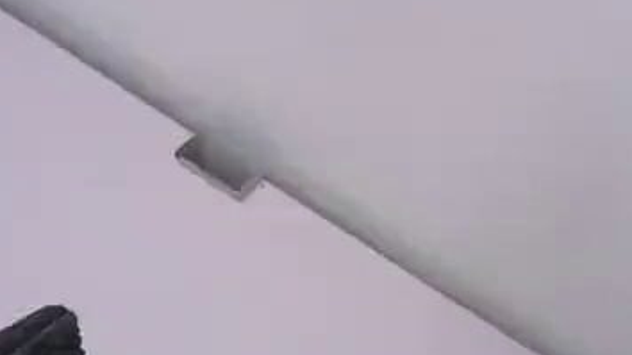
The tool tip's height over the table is thirty-four centimetres.
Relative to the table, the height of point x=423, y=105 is thirteen centimetres.
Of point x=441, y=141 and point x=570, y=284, point x=441, y=141 is higher.
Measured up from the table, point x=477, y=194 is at nine centimetres.
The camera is forty-two centimetres above the table.
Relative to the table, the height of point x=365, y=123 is nine centimetres.
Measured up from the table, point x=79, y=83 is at zero centimetres.
